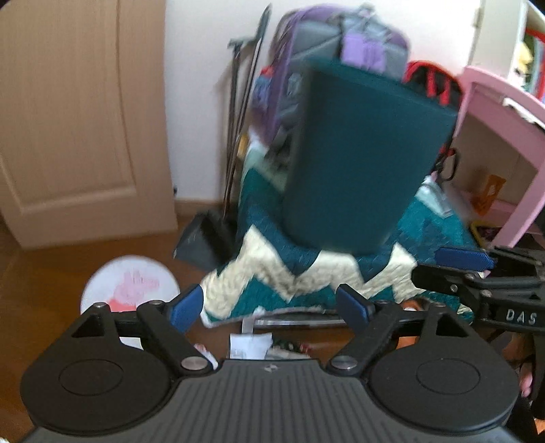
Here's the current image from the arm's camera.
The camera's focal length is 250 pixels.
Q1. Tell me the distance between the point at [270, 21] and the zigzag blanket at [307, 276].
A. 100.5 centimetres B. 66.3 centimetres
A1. B. 66.3 centimetres

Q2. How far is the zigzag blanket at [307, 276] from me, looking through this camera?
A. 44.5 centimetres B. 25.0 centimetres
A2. A. 44.5 centimetres

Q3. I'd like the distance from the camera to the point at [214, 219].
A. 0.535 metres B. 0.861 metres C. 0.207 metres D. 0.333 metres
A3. B. 0.861 metres

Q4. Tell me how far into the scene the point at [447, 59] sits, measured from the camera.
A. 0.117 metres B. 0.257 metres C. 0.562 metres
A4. C. 0.562 metres

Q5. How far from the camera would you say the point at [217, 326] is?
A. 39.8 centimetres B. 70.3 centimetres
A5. B. 70.3 centimetres

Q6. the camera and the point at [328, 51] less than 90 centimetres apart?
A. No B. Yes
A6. B. Yes

